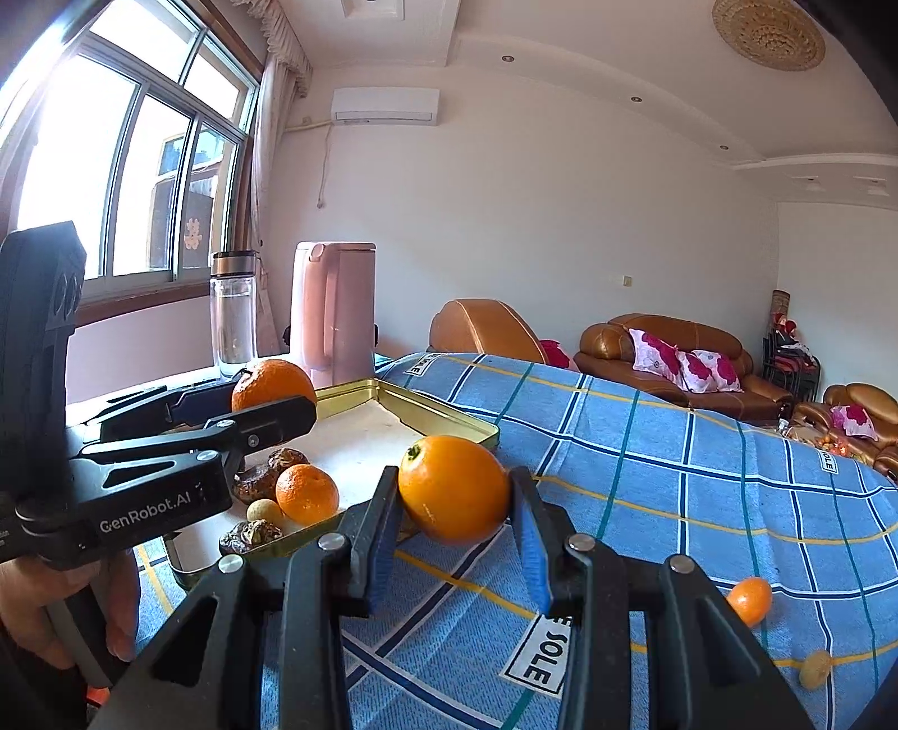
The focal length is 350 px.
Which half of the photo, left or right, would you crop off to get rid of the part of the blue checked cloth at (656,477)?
right
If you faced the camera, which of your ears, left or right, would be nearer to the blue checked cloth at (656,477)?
left
